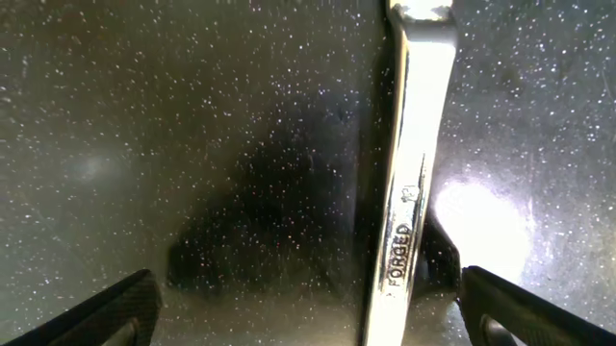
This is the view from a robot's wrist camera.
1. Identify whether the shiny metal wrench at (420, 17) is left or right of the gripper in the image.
Right
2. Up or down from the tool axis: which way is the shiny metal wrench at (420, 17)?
Up
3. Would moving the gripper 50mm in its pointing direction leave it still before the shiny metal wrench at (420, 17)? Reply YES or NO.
NO
